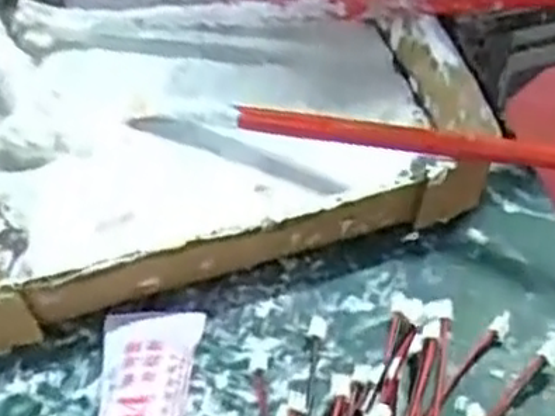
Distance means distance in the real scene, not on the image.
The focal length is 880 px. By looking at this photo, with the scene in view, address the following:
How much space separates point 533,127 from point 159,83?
549 mm

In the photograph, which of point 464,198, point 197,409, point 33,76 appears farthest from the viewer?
point 33,76

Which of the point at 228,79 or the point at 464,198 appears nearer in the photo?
the point at 464,198

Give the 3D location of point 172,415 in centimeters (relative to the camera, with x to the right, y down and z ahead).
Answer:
(-3.6, 7.1, 31.6)

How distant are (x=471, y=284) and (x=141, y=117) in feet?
0.551

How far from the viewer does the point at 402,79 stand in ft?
1.391

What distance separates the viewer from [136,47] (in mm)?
443

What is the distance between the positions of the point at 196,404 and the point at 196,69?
171 millimetres

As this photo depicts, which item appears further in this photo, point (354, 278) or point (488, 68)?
point (488, 68)

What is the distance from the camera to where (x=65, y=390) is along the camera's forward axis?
342 millimetres

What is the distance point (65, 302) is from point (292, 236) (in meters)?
0.089

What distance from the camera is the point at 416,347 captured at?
334mm

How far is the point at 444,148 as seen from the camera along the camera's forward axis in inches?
13.64

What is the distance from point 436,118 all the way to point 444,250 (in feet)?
0.231

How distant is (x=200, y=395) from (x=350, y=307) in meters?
0.067

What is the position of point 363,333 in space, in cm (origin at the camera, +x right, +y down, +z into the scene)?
(3.4, 4.9, 34.7)

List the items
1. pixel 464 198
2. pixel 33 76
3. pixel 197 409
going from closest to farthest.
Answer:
pixel 197 409 → pixel 464 198 → pixel 33 76

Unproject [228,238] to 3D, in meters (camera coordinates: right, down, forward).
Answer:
(-0.018, 0.011, 0.338)

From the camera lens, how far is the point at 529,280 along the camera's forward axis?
0.357m

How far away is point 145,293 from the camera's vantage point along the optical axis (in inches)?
14.04

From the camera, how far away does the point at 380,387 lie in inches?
12.65

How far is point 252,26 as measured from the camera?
0.422 meters
